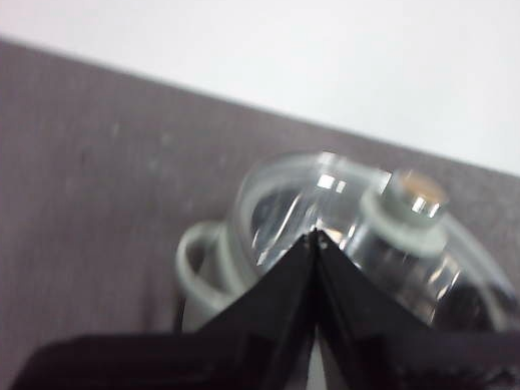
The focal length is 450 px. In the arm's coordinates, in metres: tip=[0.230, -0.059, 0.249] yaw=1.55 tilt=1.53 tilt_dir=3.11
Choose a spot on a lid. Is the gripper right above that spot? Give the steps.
Lid: pixel (288, 215)
Spot straight below the gripper: below the picture
Gap right in the picture ≈ 0.029 m
Gap up in the picture ≈ 0.238 m
Picture right, in the arm's axes = (cos(yaw), sin(yaw)) = (cos(1.55), sin(1.55)) = (0.021, 1.000)
Picture up, in the arm's axes = (-sin(yaw), cos(yaw)) = (-1.000, 0.021)
Move = gap right * picture right + gap up * picture up = 0.029 * (0.021, 1.000) + 0.238 * (-1.000, 0.021) = (-0.237, 0.034) m
Goal = tip + move = (0.230, -0.059) + (-0.237, 0.034) = (-0.007, -0.025) m
Length of the move = sqrt((-0.237)^2 + 0.034^2) = 0.239 m
Lined up (within 0.02 m)? 0.239 >= 0.02, so no
